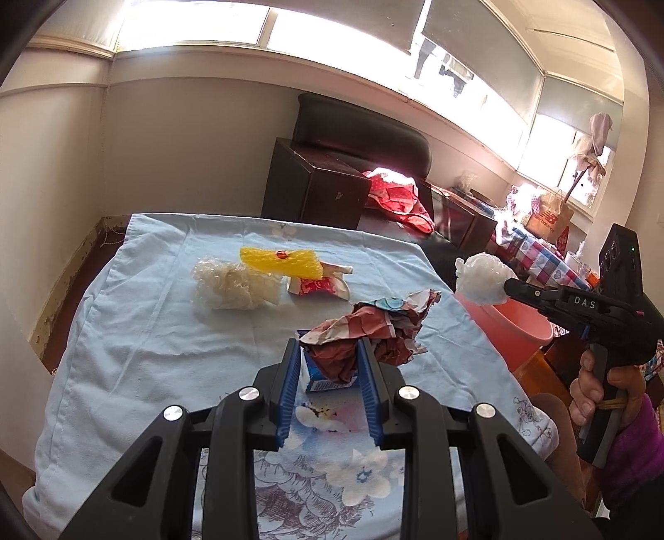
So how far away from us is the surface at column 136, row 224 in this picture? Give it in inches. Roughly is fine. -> 11 inches.
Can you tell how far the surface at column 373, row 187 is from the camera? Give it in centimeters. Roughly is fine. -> 99 centimeters.
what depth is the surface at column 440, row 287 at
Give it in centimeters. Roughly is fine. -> 40 centimeters.
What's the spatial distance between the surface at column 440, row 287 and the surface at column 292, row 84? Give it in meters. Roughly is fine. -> 1.17 meters.
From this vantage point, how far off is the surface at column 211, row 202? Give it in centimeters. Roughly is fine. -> 123 centimeters.
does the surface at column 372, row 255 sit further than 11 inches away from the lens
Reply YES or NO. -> YES.
